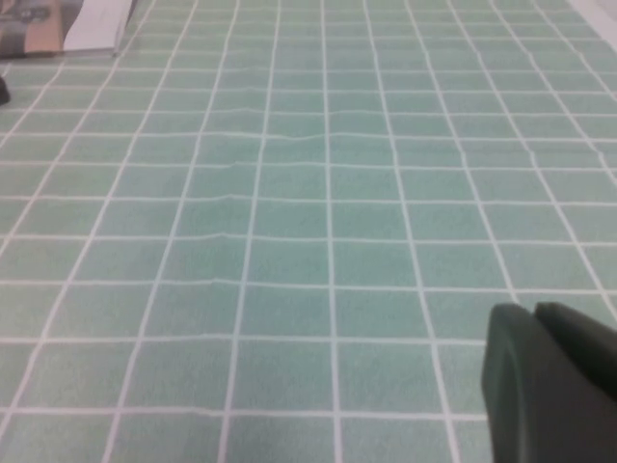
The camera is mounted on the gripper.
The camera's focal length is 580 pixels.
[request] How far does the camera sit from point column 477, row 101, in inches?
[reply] 19.4 inches
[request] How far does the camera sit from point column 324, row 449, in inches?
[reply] 9.6 inches
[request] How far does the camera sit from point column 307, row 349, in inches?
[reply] 11.2 inches
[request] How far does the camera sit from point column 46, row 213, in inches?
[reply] 14.7 inches
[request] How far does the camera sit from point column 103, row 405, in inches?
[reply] 10.3 inches
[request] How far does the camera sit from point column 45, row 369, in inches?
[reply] 10.9 inches
